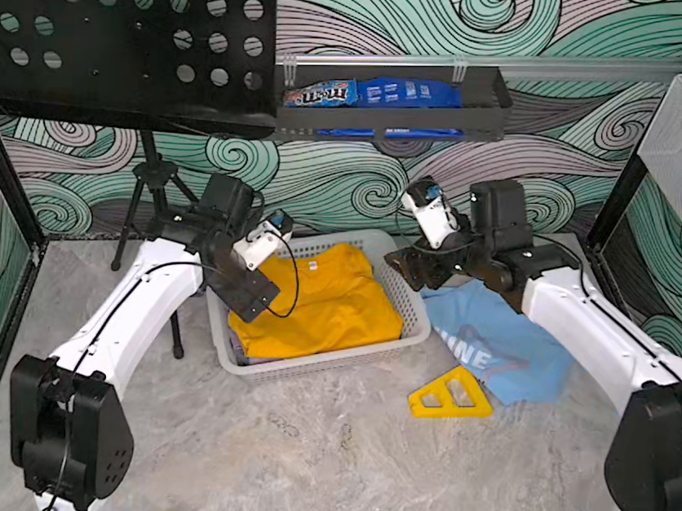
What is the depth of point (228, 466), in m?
0.915
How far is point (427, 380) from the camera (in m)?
1.010
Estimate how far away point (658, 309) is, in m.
1.091
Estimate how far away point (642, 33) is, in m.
0.956
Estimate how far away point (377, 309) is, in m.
1.019
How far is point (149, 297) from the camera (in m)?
0.577
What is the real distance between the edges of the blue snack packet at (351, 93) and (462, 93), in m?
0.186
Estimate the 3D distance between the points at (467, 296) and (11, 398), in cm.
83.3
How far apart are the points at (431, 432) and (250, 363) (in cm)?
31.2
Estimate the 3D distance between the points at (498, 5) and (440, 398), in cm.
62.9
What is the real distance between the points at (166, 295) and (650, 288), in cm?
95.4
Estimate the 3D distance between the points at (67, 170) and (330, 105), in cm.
55.5
